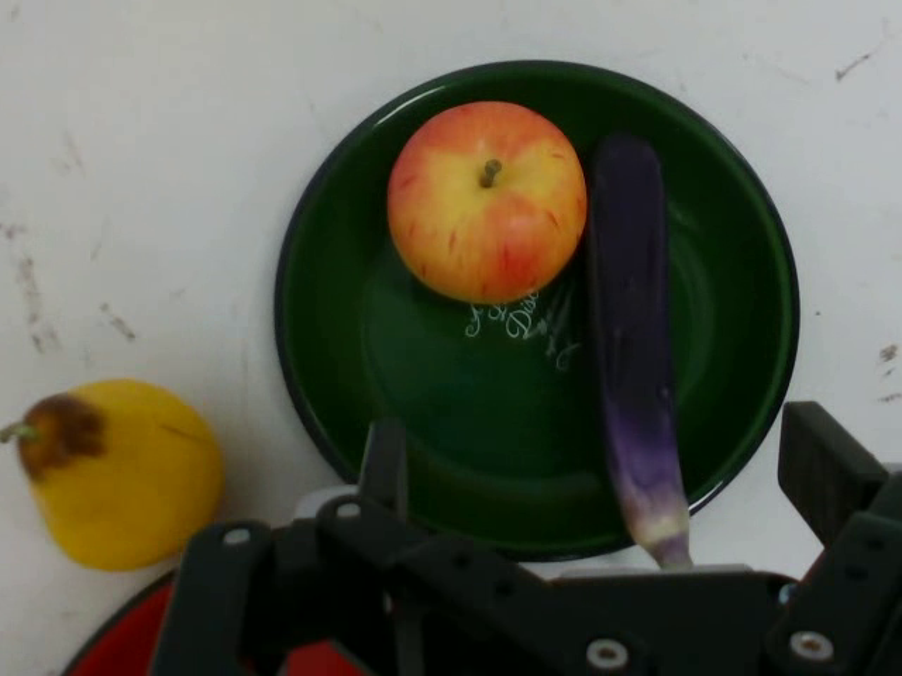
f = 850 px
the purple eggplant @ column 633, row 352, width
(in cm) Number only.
2.9
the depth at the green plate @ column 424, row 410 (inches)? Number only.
15.1
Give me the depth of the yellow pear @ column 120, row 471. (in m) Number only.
0.310
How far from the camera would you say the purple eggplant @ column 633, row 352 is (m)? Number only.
0.339
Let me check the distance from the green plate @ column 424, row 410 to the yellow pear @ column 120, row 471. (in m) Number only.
0.130
